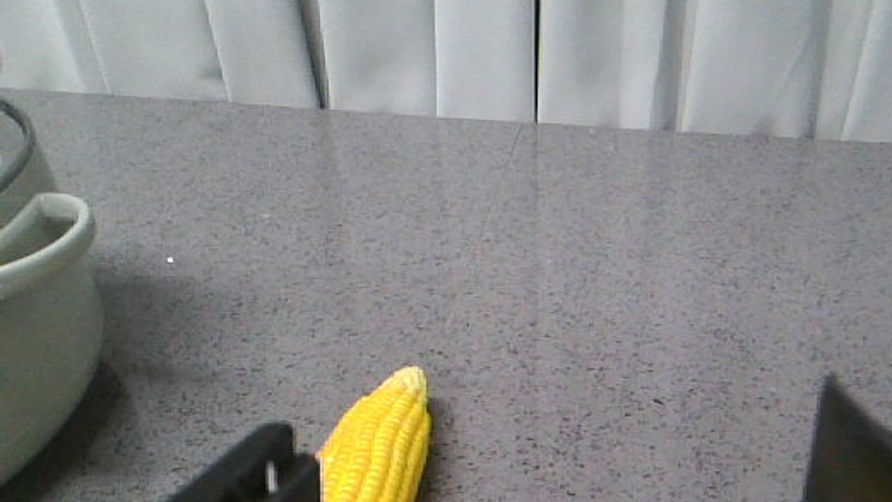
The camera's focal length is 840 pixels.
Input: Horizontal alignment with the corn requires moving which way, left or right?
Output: left
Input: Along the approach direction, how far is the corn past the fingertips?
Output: approx. 195 millimeters
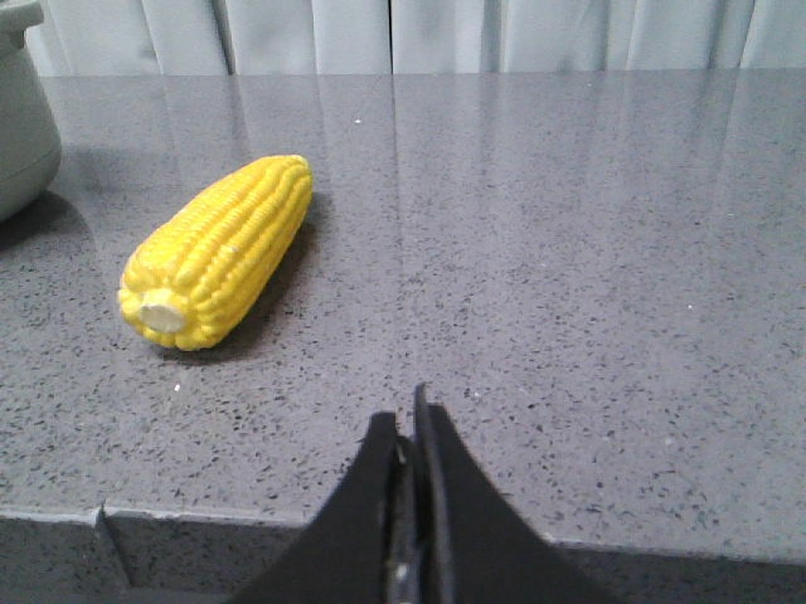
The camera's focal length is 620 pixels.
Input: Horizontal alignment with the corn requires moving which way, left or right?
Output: left
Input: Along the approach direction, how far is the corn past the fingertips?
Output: approx. 128 millimeters
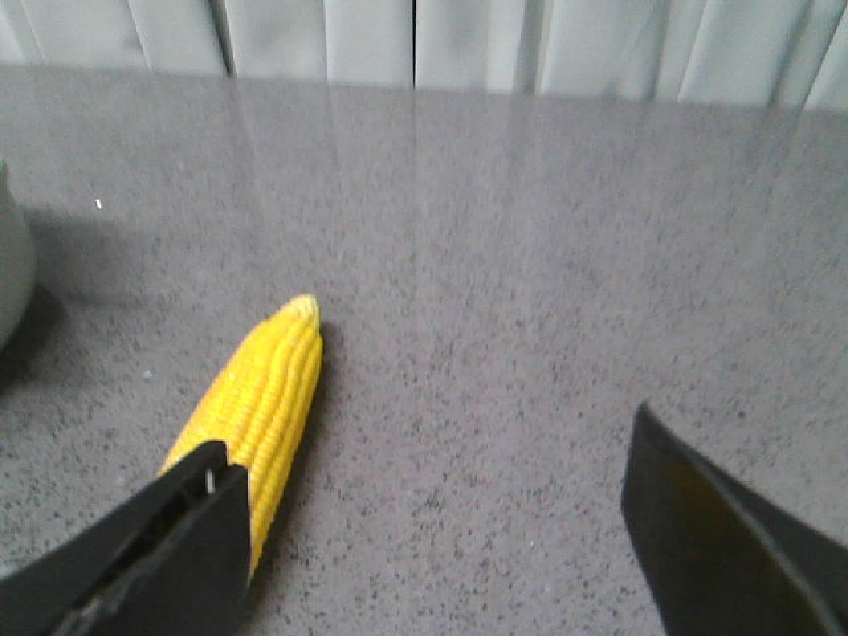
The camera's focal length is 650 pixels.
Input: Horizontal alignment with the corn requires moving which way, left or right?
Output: left
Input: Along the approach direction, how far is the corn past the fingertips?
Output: approx. 152 millimeters
